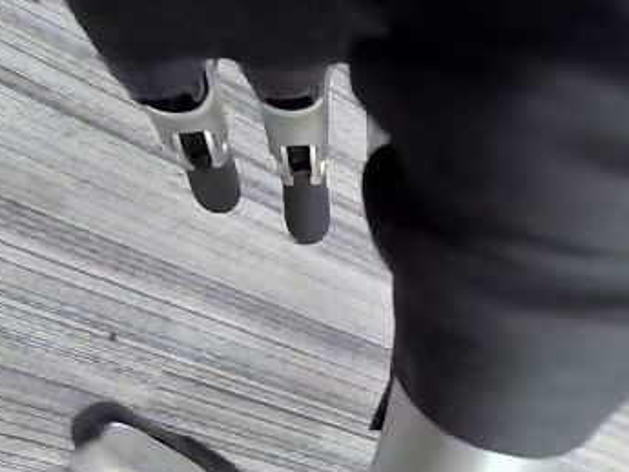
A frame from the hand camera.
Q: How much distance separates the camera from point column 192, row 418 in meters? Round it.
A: 0.53
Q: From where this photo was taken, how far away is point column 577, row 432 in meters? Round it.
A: 0.11
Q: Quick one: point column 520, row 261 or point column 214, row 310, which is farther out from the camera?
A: point column 214, row 310
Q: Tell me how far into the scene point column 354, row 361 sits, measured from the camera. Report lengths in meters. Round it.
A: 0.60
